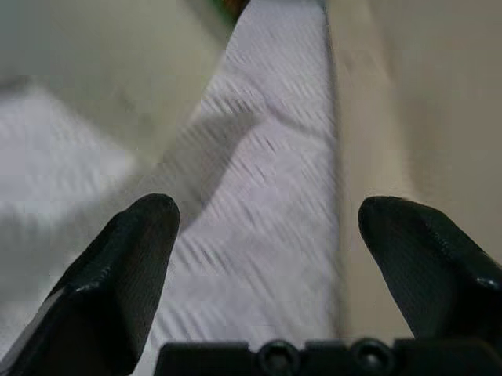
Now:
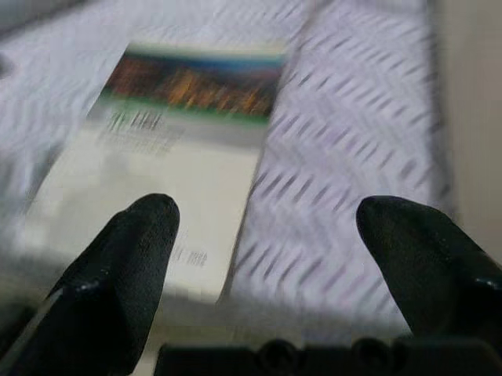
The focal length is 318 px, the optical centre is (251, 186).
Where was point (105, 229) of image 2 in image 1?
on the gripper
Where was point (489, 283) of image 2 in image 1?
on the gripper
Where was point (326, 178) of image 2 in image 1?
[241, 273]
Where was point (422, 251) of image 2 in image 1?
on the gripper
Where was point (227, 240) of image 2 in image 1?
hidden
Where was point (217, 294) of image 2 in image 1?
out of view
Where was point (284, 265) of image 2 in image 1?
hidden
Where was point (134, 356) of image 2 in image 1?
on the gripper
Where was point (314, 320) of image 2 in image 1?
out of view
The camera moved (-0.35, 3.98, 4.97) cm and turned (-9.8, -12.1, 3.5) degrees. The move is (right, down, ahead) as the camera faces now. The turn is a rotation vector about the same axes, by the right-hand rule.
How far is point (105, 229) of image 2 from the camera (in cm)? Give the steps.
In image 1: it moves with the camera, so can't triangulate
Depth by eye ≈ 7.4 cm
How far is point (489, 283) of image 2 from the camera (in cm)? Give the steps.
In image 1: it moves with the camera, so can't triangulate
Depth by eye ≈ 5.8 cm
